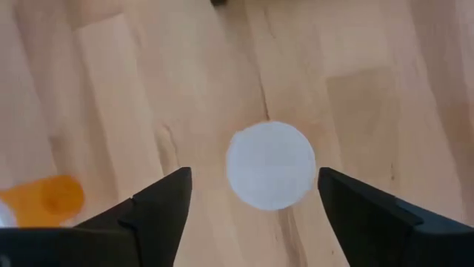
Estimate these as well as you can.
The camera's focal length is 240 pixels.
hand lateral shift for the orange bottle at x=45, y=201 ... Left by 14.8 cm.
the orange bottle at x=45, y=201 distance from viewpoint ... 17.3 cm.
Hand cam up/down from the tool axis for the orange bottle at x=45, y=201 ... Down.
